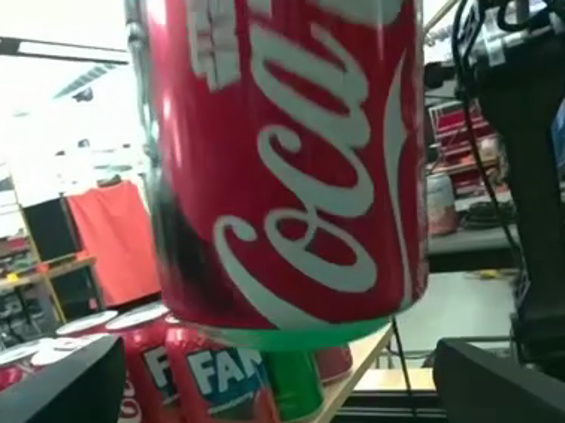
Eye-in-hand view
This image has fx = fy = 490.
### Splitting the picture with one vertical line so the green can at (290,365) and the red Coca-Cola can at (91,322) land on different sides, which side gets the green can at (290,365): left or right?
A) left
B) right
B

### To get the red Coca-Cola can at (91,322) more centred, should the arm rotate the camera a bit left?
A) no
B) yes
B

